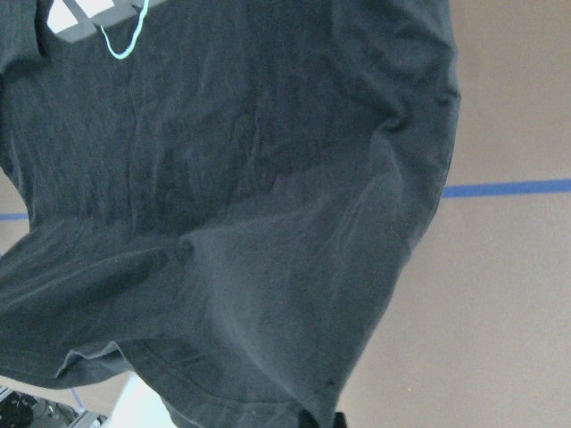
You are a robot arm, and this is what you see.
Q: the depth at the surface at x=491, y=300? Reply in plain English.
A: The estimated depth of the surface at x=491, y=300 from the camera is 14 inches.
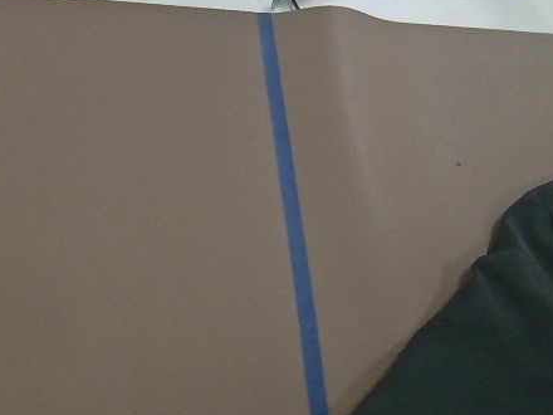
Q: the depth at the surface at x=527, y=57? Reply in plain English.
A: The estimated depth of the surface at x=527, y=57 from the camera is 16 inches.
